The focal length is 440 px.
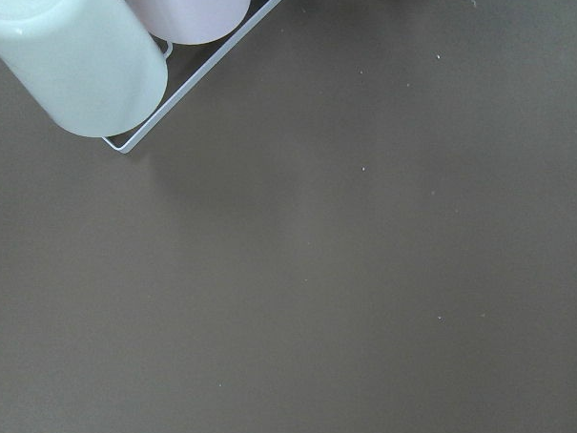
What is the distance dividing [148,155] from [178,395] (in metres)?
0.188

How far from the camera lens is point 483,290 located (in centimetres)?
35.8

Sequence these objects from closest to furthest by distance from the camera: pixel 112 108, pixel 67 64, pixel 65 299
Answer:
pixel 67 64
pixel 112 108
pixel 65 299

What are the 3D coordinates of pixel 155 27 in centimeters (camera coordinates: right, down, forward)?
(-7.5, -10.8, 25.4)

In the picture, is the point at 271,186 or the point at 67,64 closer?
the point at 67,64

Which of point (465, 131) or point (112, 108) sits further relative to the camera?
point (465, 131)

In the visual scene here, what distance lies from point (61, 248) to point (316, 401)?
0.231 m

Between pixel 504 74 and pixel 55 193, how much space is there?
0.372 meters

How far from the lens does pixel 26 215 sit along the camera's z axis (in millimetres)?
343

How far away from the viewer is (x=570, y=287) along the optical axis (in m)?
0.361

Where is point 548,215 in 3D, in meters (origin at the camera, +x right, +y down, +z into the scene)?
(0.214, -0.001, 0.362)

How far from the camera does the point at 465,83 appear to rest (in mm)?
362

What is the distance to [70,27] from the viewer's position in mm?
191

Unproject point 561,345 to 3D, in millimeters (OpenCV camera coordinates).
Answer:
(224, 106, 359)

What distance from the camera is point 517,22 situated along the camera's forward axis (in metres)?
0.366

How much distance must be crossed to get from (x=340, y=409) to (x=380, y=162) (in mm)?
199

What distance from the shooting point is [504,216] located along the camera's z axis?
1.182ft

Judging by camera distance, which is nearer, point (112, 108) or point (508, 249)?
point (112, 108)

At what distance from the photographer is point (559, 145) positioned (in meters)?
0.364

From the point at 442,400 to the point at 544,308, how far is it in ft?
0.368

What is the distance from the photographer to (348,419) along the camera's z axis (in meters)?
0.350

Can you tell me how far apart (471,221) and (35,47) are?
1.038 ft

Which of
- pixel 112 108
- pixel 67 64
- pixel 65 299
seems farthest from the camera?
pixel 65 299
